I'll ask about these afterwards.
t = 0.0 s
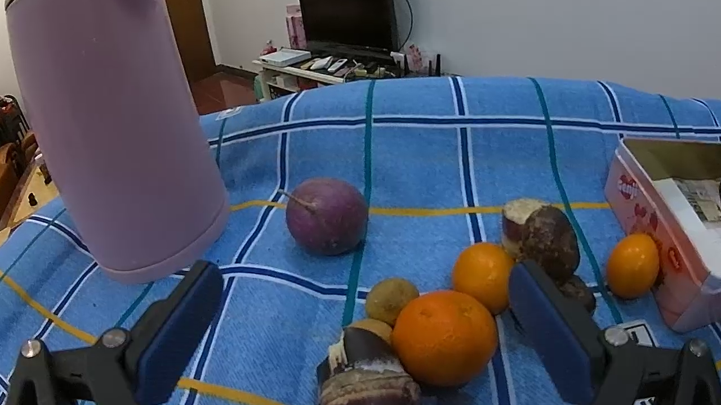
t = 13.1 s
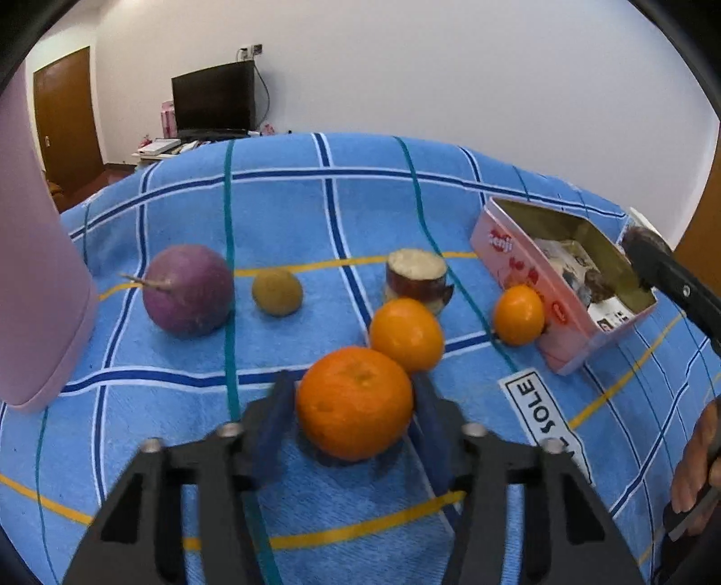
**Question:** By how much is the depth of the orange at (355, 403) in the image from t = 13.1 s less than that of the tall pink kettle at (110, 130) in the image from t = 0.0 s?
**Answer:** 75 mm.

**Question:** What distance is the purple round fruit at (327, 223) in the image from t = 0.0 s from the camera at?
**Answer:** 198 mm.

